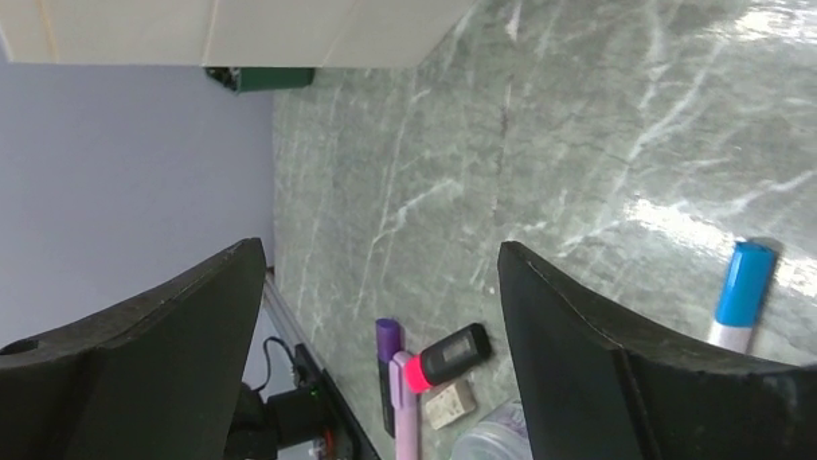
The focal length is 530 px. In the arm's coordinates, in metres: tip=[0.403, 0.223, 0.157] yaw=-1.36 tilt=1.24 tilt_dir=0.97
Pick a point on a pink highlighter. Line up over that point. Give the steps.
Pink highlighter: pixel (403, 397)
Where the gripper would land: (697, 213)
Error right in the picture ≈ -0.231 m
Error up in the picture ≈ -0.186 m
Picture right, in the arm's axes = (cos(yaw), sin(yaw)) = (cos(-1.36), sin(-1.36)) = (0.209, -0.978)
Picture up, in the arm's axes = (-sin(yaw), cos(yaw)) = (0.978, 0.209)
Move = error right * picture right + error up * picture up = -0.231 * (0.209, -0.978) + (-0.186) * (0.978, 0.209) = (-0.230, 0.187) m
New position = tip + move = (0.403, 0.223) + (-0.230, 0.187) = (0.173, 0.410) m
Distance to move = sqrt((-0.230)^2 + 0.187^2) = 0.296 m
Already lined up (within 0.02 m)? 0.296 >= 0.02, so no
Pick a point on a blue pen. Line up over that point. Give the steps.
Blue pen: pixel (750, 269)
Where the gripper would land: (697, 213)
Error right in the picture ≈ 0.025 m
Error up in the picture ≈ -0.016 m
Picture right, in the arm's axes = (cos(yaw), sin(yaw)) = (cos(-1.36), sin(-1.36)) = (0.209, -0.978)
Picture up, in the arm's axes = (-sin(yaw), cos(yaw)) = (0.978, 0.209)
Move = error right * picture right + error up * picture up = 0.025 * (0.209, -0.978) + (-0.016) * (0.978, 0.209) = (-0.010, -0.028) m
New position = tip + move = (0.403, 0.223) + (-0.010, -0.028) = (0.393, 0.195) m
Distance to move = sqrt((-0.010)^2 + (-0.028)^2) = 0.030 m
Already lined up (within 0.02 m)? 0.030 >= 0.02, so no
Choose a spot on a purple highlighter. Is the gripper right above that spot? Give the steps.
Purple highlighter: pixel (389, 330)
Where the gripper would land: (697, 213)
Error right in the picture ≈ -0.256 m
Error up in the picture ≈ -0.137 m
Picture right, in the arm's axes = (cos(yaw), sin(yaw)) = (cos(-1.36), sin(-1.36)) = (0.209, -0.978)
Picture up, in the arm's axes = (-sin(yaw), cos(yaw)) = (0.978, 0.209)
Move = error right * picture right + error up * picture up = -0.256 * (0.209, -0.978) + (-0.137) * (0.978, 0.209) = (-0.187, 0.222) m
New position = tip + move = (0.403, 0.223) + (-0.187, 0.222) = (0.216, 0.445) m
Distance to move = sqrt((-0.187)^2 + 0.222^2) = 0.290 m
Lined up (within 0.02 m)? 0.290 >= 0.02, so no
